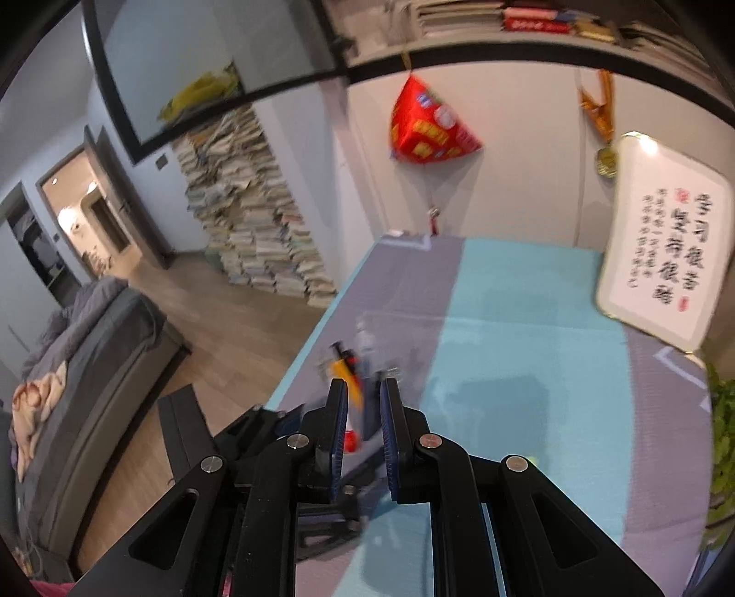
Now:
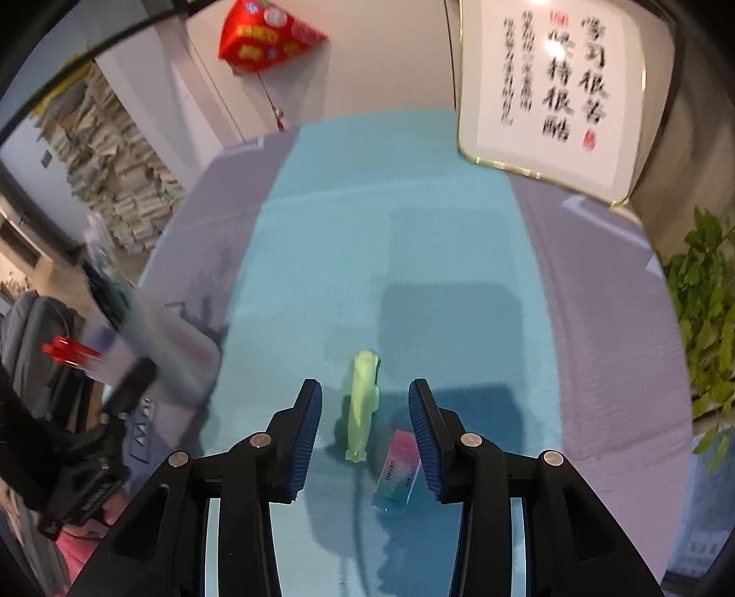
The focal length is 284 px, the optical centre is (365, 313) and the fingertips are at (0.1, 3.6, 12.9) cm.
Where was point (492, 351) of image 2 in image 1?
[594, 463]
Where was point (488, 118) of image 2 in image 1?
[620, 281]
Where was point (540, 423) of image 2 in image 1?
[613, 509]
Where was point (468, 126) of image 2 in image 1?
[606, 287]
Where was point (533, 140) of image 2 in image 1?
[646, 302]
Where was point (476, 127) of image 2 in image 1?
[610, 288]
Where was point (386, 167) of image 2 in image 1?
[541, 308]
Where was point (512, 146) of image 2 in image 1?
[632, 305]
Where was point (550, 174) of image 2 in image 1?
[652, 330]
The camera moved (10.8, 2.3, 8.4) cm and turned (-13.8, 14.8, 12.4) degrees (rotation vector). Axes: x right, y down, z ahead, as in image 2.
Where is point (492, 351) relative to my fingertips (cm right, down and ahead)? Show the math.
Match in image 1: (594, 463)
Lens distortion: too large to triangulate
Depth by eye ≈ 16.5 cm
Right of the camera ≈ 8.0 cm
Down from the camera ≈ 2.4 cm
From the fingertips = (right, down, depth) - fingertips = (8.0, 2.4, 16.5) - (0.1, 3.6, 12.9) = (7.9, -1.2, 3.6) cm
Would the fingertips close on that exact spot? no
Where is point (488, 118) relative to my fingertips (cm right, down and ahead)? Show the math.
Match in image 1: (620, 281)
Lens distortion: too large to triangulate
Depth by eye ≈ 20.7 cm
Right of the camera ≈ 11.9 cm
Down from the camera ≈ -18.8 cm
From the fingertips = (right, down, depth) - fingertips = (11.9, -18.8, 20.7) - (0.1, 3.6, 12.9) = (11.8, -22.4, 7.8) cm
Would the fingertips close on that exact spot? no
